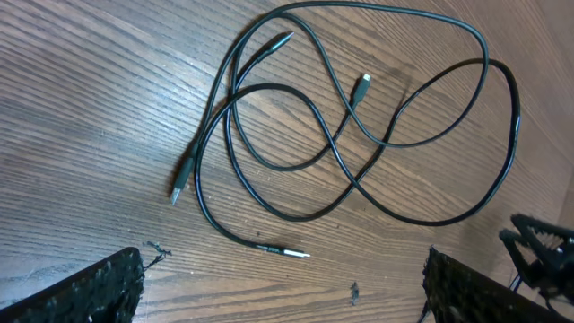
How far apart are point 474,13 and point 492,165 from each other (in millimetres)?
251

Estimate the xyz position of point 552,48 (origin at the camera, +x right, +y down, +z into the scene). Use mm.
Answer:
(517, -223, 565)

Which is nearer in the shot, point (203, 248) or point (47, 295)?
point (47, 295)

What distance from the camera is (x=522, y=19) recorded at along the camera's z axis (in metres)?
0.486

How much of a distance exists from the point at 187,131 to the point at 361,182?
20.2 cm

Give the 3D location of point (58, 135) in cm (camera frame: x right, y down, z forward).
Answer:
(-14.5, -1.7, 18.3)

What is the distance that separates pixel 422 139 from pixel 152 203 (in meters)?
0.332

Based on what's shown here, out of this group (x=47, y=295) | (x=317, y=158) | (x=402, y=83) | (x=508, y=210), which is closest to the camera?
(x=47, y=295)

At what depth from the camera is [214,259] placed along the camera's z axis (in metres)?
0.251

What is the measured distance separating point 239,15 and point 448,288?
0.232 m

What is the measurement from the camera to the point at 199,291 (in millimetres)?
248

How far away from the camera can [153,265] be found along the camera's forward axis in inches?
8.86

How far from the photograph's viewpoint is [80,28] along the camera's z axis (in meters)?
0.182

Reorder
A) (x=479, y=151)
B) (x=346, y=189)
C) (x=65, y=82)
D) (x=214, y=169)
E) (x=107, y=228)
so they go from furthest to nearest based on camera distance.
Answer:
(x=479, y=151)
(x=346, y=189)
(x=214, y=169)
(x=107, y=228)
(x=65, y=82)

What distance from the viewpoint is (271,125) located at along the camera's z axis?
0.862 feet

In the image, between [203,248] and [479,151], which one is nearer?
[203,248]

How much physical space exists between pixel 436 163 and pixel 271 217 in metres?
0.266

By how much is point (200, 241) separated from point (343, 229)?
0.162 metres

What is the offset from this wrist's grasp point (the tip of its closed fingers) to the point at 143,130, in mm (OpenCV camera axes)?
(-103, -56, 113)

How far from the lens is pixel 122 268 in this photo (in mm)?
83

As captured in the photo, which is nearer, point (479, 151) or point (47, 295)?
point (47, 295)

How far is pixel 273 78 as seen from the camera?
0.258 metres

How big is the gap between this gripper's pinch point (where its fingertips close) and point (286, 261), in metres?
0.208

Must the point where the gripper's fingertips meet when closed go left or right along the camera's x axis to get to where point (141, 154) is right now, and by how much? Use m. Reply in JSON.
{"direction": "left", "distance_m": 0.105}

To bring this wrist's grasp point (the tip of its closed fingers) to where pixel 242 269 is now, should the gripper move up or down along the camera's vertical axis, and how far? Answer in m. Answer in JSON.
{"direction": "down", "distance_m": 0.065}

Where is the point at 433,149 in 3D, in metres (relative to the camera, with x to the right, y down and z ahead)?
(0.201, -0.017, 0.400)

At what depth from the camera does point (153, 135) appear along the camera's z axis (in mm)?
212
